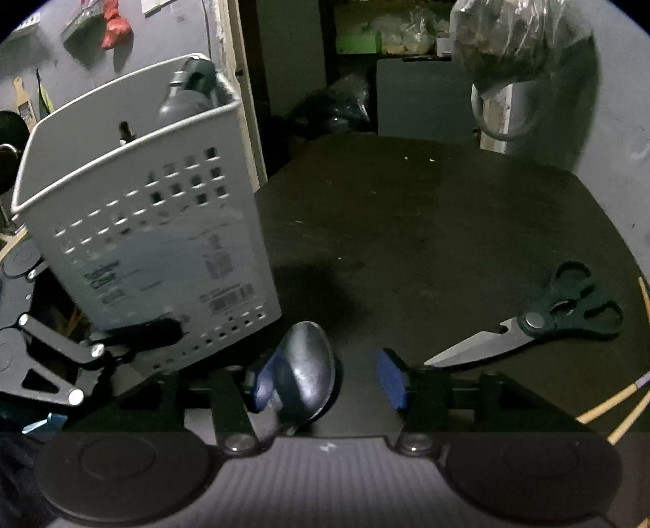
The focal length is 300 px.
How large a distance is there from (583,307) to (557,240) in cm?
10.8

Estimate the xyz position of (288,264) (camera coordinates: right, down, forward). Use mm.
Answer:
(-36, -14, 256)

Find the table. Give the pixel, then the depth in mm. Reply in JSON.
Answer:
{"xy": [406, 243], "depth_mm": 260}

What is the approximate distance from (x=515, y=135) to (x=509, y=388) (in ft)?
2.355

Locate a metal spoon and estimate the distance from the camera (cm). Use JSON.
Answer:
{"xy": [308, 377], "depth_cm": 14.6}

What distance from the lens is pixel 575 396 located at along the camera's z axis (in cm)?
13.5

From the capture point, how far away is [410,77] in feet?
2.814

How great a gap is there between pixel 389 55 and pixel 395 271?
1.852m

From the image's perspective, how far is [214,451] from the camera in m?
0.051

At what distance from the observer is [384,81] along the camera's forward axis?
35.50 inches

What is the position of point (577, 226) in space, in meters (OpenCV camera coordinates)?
(0.294, -0.064, 0.264)

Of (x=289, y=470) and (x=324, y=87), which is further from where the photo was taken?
(x=324, y=87)

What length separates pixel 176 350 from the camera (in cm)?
16.8

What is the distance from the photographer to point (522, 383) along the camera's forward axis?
0.151 m

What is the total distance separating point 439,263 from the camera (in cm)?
23.8

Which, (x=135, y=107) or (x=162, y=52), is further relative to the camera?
(x=162, y=52)

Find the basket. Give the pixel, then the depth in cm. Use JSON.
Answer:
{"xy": [142, 227], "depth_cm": 12.0}

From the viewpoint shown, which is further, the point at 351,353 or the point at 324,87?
the point at 324,87

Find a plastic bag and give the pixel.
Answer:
(516,40)

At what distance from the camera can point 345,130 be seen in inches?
59.55

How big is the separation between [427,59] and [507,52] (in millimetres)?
683
